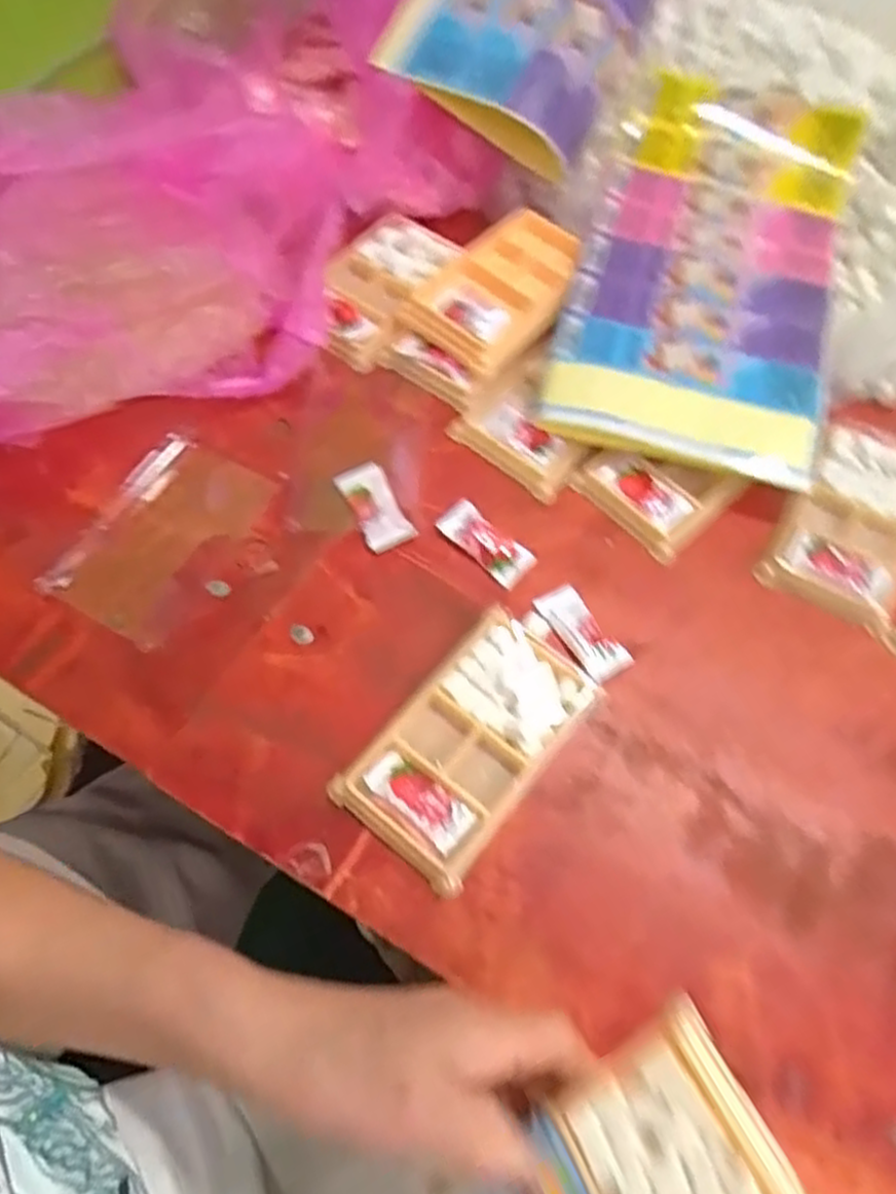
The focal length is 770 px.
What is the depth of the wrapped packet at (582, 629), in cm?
44.5
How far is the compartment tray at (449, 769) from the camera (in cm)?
40.9
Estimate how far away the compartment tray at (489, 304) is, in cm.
54.8
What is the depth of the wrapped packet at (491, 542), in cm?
47.0
